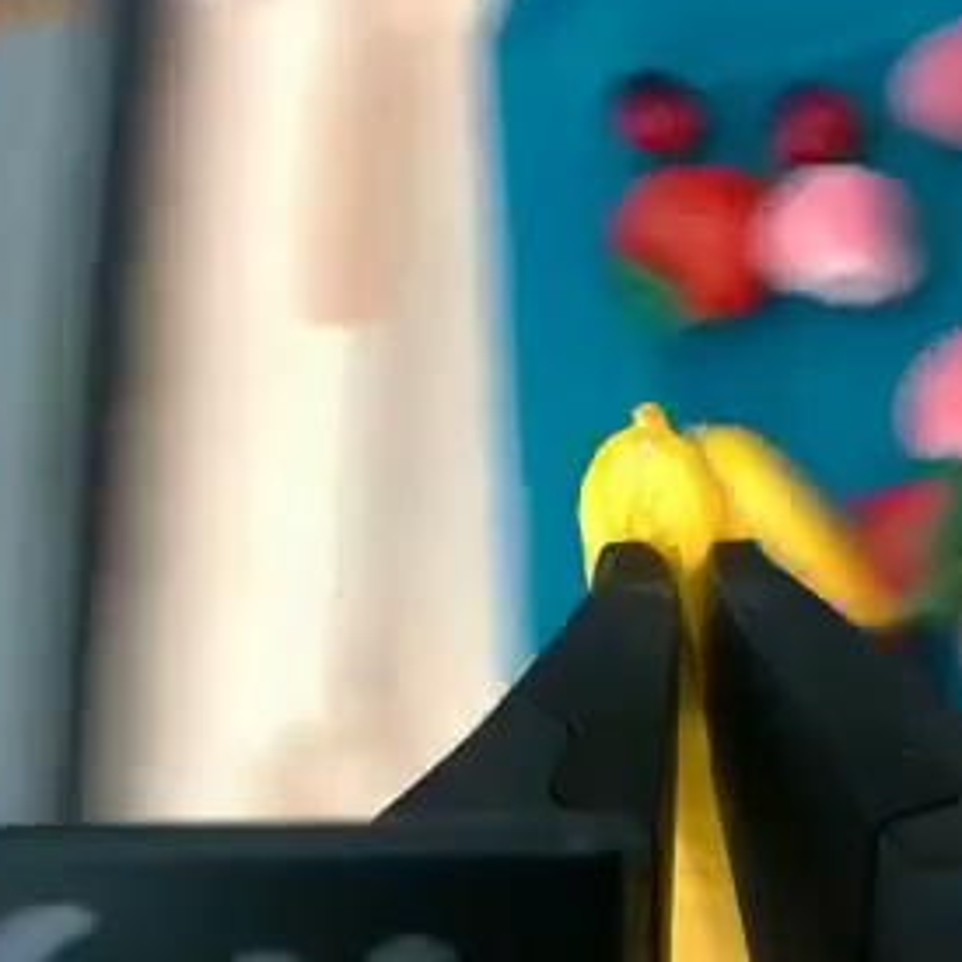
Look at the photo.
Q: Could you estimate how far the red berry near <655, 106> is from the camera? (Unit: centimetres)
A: 28.9
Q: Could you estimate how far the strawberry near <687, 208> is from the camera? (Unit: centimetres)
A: 27.0
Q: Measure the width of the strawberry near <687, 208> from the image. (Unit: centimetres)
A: 3.3
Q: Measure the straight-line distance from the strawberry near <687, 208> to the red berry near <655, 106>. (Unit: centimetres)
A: 3.5
